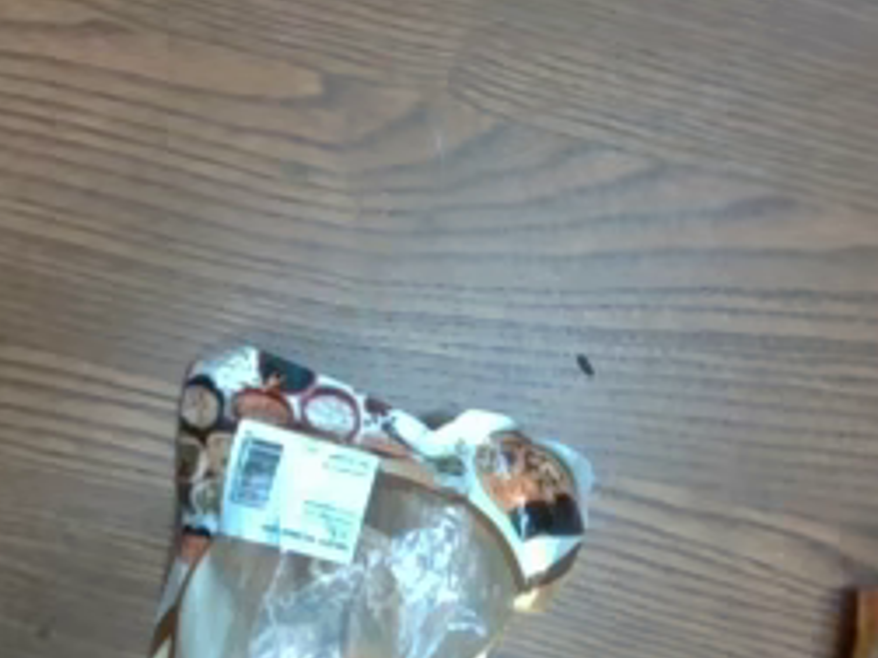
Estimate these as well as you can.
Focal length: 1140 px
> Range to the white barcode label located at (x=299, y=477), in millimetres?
Approx. 379 millimetres
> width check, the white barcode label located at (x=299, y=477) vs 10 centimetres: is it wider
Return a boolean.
False
